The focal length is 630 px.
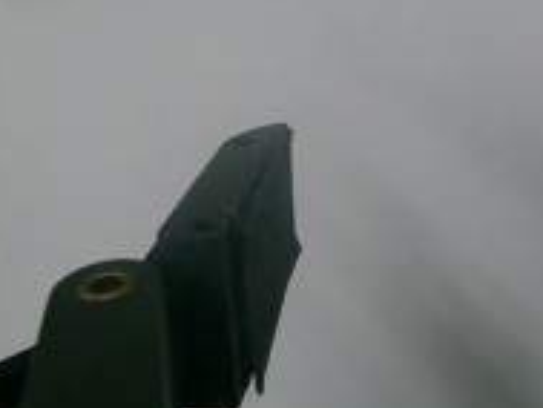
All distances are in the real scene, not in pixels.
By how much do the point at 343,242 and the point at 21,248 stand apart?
0.306 ft

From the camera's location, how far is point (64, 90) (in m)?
0.219

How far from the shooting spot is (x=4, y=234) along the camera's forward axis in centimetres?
19.6

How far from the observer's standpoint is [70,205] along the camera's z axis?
0.635ft

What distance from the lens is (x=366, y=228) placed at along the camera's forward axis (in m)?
0.156

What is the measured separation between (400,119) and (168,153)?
6.9 cm

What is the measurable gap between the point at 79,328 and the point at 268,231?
0.030 metres

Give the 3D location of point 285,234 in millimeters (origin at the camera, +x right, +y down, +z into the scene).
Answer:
(3, 5, 101)

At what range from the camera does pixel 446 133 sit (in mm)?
161

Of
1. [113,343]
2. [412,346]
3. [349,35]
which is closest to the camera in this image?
[113,343]

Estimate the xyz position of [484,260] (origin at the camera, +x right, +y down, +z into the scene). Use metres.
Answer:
(0.050, 0.013, 0.141)

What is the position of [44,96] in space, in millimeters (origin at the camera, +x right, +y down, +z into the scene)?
(-74, -36, 221)

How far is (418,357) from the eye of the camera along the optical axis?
0.136 m

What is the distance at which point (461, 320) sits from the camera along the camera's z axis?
136 mm

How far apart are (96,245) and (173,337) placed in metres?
0.119

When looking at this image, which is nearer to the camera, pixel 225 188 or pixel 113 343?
pixel 113 343

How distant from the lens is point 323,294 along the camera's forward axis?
0.152 m

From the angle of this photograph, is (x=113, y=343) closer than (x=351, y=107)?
Yes

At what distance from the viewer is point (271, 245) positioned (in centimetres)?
9.1

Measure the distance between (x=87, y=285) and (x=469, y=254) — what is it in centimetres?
9.5

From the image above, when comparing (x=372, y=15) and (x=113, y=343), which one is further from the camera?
(x=372, y=15)

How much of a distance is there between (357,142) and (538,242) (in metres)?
0.056

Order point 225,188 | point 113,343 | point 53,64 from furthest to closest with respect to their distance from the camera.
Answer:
point 53,64 → point 225,188 → point 113,343
